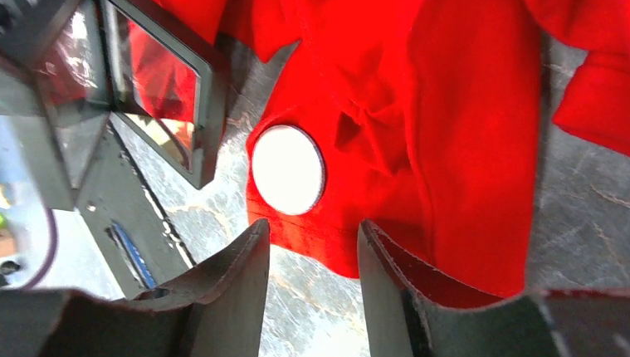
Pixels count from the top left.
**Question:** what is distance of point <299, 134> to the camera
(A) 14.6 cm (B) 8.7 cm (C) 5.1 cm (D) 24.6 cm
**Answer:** (A)

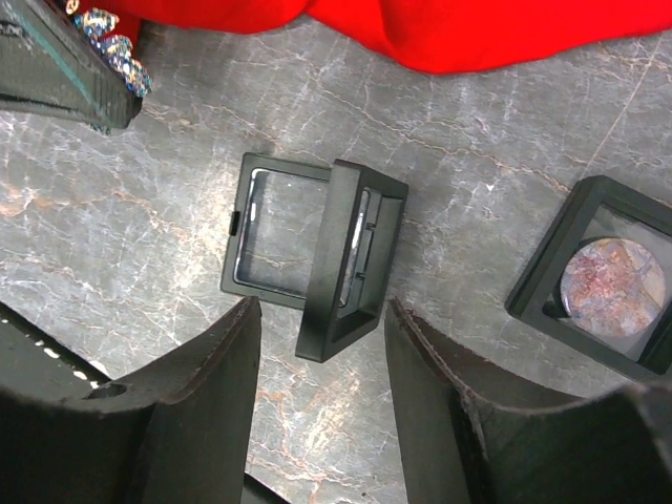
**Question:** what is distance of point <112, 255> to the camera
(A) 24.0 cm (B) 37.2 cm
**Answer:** (A)

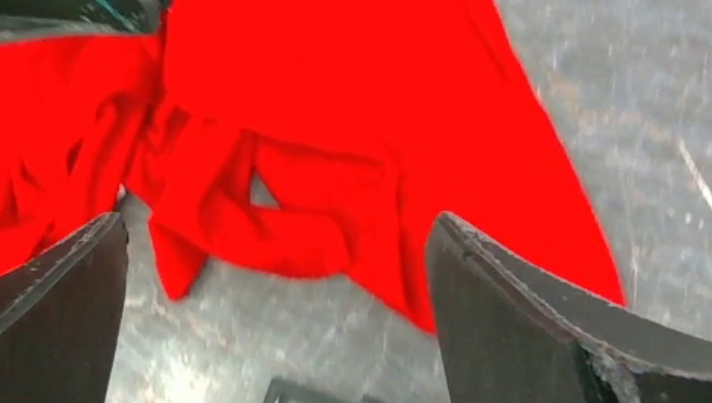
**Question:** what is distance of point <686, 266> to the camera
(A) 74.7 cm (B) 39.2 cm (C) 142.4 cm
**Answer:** (B)

